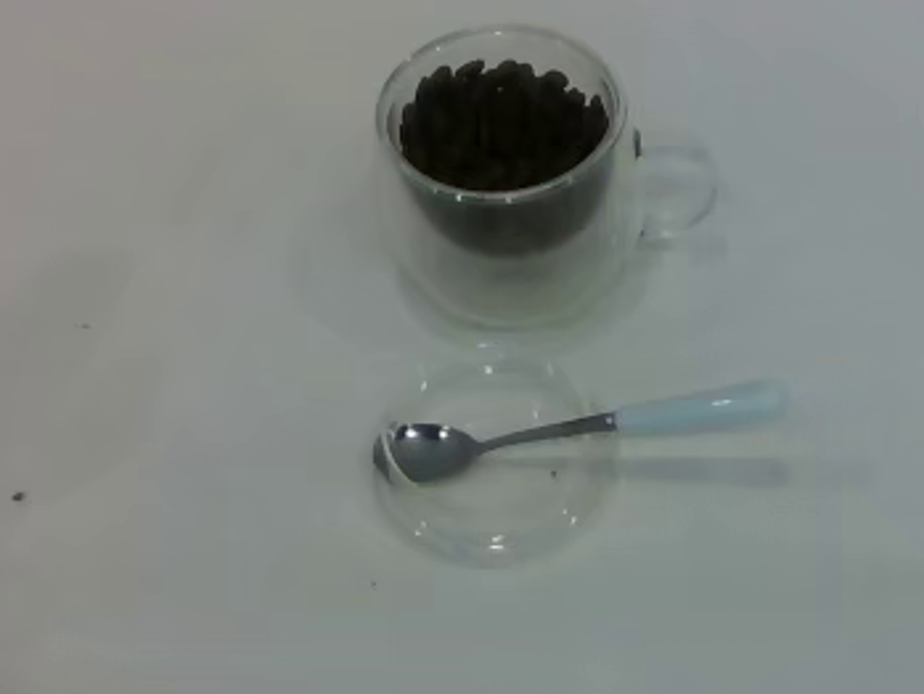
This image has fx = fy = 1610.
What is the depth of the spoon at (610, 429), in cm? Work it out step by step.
Actual size ~ 14.6 cm
Endpoints: (373, 459), (783, 408)
Size in pixels = sqrt((783 - 373)**2 + (459 - 408)**2) = 413 px
Depth = focal length * actual size / size in pixels = 1610 * 14.6 / 413 = 56.9 cm
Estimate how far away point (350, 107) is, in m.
0.66
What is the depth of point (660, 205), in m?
0.62
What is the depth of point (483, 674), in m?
0.52
